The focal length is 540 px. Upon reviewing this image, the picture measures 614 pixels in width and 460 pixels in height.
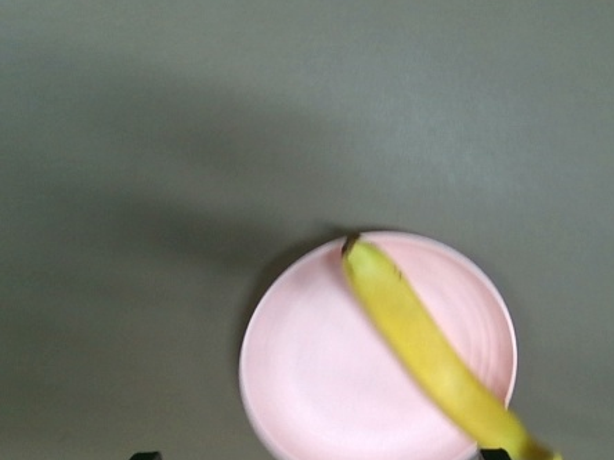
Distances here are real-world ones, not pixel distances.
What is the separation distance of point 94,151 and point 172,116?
0.06 metres

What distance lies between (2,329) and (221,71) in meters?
0.24

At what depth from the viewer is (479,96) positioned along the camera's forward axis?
35.9 cm

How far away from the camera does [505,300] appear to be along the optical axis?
0.38 metres

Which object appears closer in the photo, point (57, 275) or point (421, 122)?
point (421, 122)

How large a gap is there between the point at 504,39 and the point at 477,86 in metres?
0.03

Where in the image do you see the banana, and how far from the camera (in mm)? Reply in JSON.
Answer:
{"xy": [430, 362], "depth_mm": 360}

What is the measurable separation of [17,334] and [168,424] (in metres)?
0.13

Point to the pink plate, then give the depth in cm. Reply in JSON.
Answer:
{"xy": [314, 390], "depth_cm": 39.3}

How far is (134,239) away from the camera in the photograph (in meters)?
0.38

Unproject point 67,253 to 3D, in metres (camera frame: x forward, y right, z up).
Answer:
(0.388, -0.166, -0.017)

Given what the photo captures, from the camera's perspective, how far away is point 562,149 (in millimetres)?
363

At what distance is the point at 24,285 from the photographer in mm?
393

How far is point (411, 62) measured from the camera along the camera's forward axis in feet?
1.17

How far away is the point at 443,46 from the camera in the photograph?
0.35 metres

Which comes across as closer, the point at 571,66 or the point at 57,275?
the point at 571,66

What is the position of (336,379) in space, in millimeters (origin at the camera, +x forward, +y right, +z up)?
(392, 22, -111)

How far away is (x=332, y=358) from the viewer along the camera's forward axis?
38.9cm
